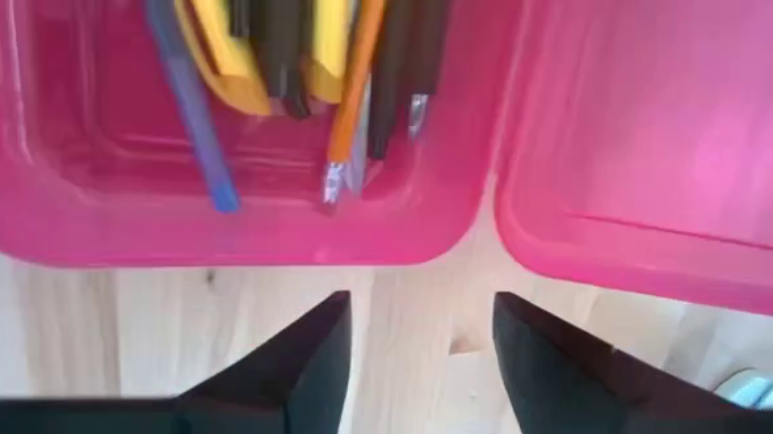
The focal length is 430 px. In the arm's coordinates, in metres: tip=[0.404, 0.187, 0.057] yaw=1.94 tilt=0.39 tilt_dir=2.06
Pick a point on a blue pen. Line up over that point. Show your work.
Blue pen: at (193, 112)
Spot straight below the gripper: (353, 241)
Error right in the image ≈ -0.049 m
Error up in the image ≈ 0.047 m
Image right, in the arm's axes = (cos(yaw), sin(yaw)) = (cos(1.94), sin(1.94)) = (-0.361, 0.933)
Image up, in the arm's axes = (-sin(yaw), cos(yaw)) = (-0.933, -0.361)
Move = error right * image right + error up * image up = -0.049 * (-0.361, 0.933) + 0.047 * (-0.933, -0.361) = (-0.026, -0.063) m
New position = tip + move = (0.404, 0.187) + (-0.026, -0.063) = (0.378, 0.124) m
Distance to move = sqrt((-0.026)^2 + (-0.063)^2) = 0.068 m
Lined up already (within 0.02 m)? 0.068 >= 0.02, so no
